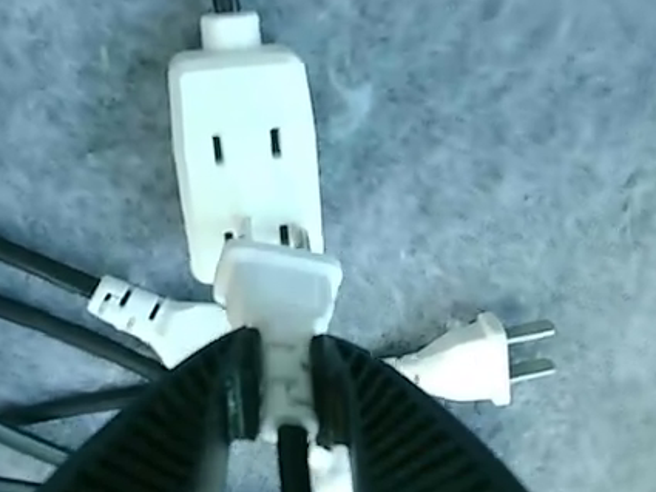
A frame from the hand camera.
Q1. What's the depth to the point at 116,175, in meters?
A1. 0.149 m

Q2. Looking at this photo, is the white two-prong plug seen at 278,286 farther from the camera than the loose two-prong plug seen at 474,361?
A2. no

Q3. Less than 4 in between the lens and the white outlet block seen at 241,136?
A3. no

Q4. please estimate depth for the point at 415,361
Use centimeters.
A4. 18.1 cm

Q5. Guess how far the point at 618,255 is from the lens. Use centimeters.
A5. 18.2 cm

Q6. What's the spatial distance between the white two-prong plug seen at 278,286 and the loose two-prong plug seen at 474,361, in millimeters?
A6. 70 mm

